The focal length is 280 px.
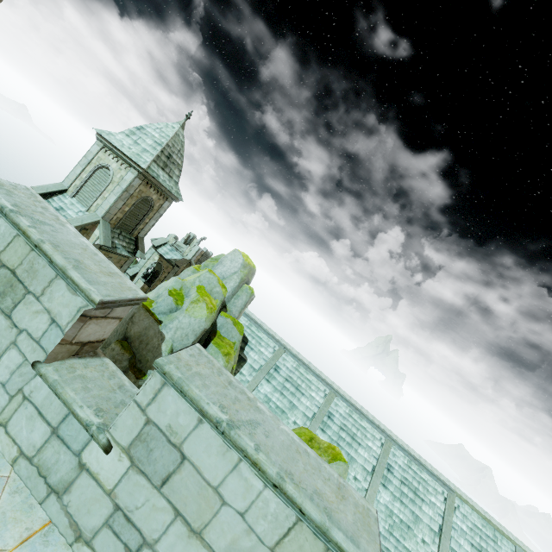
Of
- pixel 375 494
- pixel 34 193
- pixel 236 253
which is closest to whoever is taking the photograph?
pixel 34 193

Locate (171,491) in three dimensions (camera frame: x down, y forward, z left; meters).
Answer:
(1.78, 2.29, 0.87)

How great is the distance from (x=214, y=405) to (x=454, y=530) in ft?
97.9

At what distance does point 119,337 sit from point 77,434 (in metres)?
12.0

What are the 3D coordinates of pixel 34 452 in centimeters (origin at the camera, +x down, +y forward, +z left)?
(162, 253, 222)

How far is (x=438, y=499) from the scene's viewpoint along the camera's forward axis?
22141mm

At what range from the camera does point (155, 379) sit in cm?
247

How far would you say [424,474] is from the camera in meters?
23.0

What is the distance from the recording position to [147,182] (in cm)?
2162

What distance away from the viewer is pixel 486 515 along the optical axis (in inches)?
877

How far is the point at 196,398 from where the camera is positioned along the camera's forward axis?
2.36 m

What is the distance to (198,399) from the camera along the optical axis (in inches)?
92.9

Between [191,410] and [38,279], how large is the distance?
2.08 metres

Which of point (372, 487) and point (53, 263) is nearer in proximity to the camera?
point (53, 263)

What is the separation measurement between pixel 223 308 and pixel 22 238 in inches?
577

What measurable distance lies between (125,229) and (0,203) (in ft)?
73.6

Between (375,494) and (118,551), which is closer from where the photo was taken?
(118,551)

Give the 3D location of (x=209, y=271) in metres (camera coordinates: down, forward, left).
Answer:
(-0.27, 15.64, 3.79)

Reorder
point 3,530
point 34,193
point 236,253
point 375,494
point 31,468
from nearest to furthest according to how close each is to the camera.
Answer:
point 3,530 → point 31,468 → point 34,193 → point 236,253 → point 375,494

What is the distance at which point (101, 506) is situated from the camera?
236 centimetres

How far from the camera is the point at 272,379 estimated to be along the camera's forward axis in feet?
79.9

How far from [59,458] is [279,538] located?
6.70 feet

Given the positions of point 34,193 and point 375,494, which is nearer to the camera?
point 34,193
